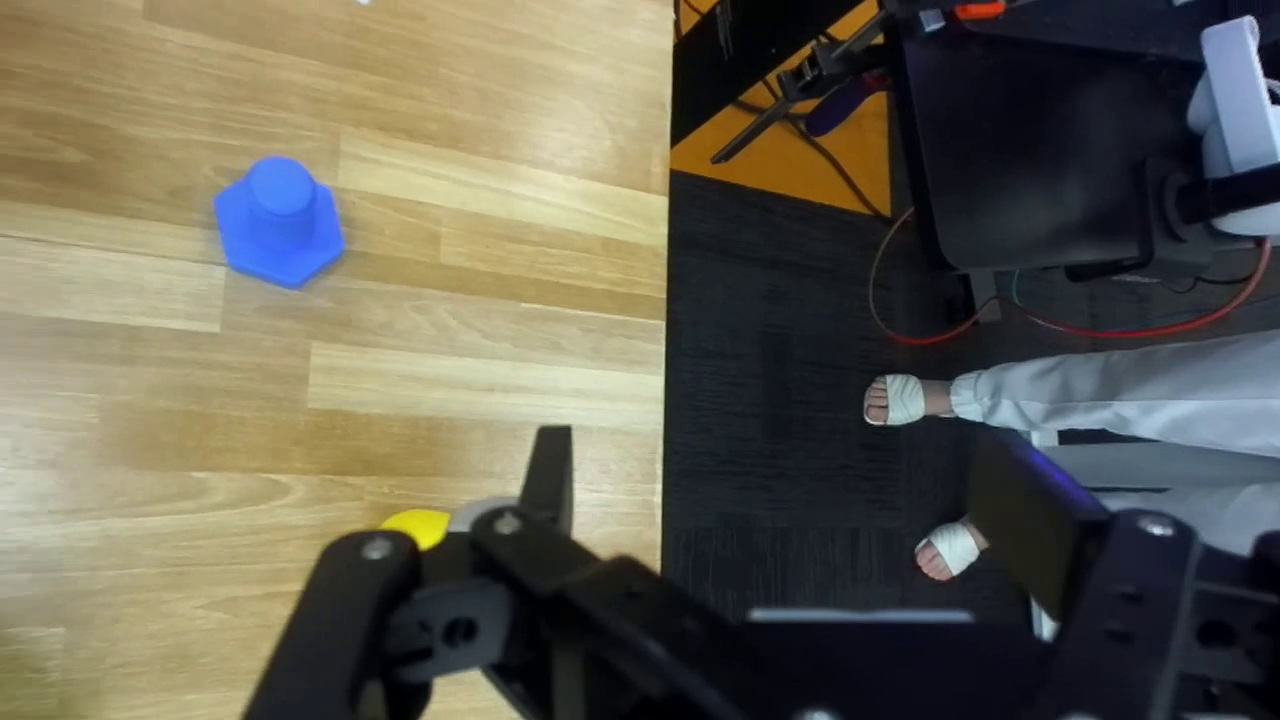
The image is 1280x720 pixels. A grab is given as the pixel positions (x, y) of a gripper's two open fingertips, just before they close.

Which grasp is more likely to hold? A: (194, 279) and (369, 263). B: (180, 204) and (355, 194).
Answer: B

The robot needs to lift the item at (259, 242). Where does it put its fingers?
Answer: [[270, 126], [292, 303]]

